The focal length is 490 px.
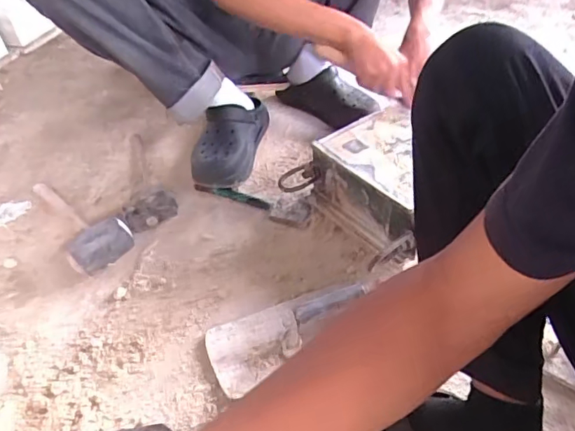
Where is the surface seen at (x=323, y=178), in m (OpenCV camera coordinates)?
(0.065, -0.067, 0.881)

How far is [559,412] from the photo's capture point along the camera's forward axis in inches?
24.36

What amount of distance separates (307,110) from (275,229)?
0.371 meters

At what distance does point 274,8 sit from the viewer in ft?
2.657

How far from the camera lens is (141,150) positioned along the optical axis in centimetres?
104.2

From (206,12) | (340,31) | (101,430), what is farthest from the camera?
(206,12)

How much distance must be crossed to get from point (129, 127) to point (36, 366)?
0.544 metres

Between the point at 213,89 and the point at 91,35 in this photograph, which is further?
the point at 213,89

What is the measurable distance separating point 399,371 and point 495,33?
31.2 cm

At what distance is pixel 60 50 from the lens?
1.368 metres

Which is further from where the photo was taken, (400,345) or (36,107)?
(36,107)

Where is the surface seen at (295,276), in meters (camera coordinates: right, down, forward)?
(0.014, 0.100, 0.807)

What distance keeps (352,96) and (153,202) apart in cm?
48.9

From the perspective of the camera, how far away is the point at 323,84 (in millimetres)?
1101

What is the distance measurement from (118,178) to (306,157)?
14.83 inches

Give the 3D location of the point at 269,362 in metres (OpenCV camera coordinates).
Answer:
(-0.024, 0.202, 0.682)

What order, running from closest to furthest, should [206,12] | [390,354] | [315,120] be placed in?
[390,354], [206,12], [315,120]

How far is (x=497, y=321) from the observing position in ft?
1.080

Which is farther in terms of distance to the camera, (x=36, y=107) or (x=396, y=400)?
(x=36, y=107)

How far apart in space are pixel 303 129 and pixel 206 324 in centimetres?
51.1

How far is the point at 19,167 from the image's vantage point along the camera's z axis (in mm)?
1039

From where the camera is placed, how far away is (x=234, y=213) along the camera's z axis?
3.019 feet

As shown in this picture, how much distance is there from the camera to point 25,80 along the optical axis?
1.306 metres
